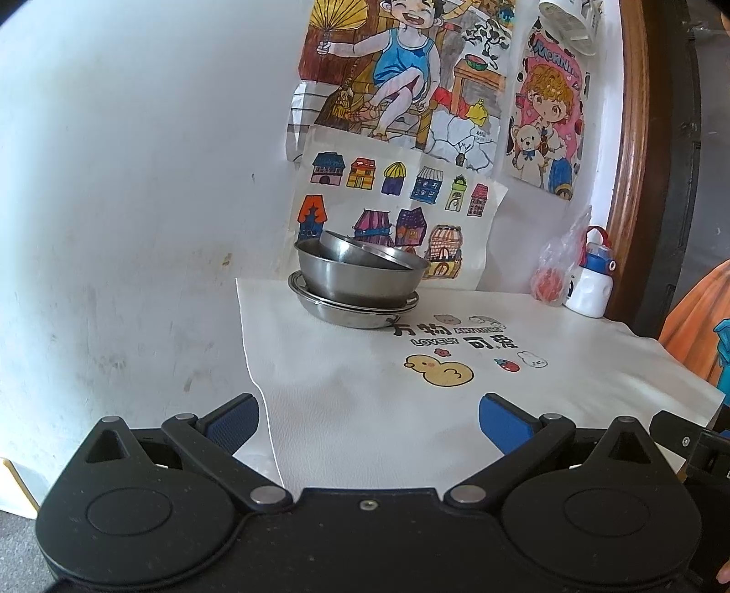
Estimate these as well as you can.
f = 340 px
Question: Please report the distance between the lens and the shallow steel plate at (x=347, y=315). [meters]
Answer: 0.376 m

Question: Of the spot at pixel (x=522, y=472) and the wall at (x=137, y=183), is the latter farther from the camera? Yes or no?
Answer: yes

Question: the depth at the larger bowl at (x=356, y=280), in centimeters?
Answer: 35.8 cm

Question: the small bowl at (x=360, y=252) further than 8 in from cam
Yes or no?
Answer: yes

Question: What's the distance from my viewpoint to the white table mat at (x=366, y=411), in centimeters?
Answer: 25.3 cm

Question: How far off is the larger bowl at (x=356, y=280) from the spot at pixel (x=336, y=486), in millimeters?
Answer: 222 mm

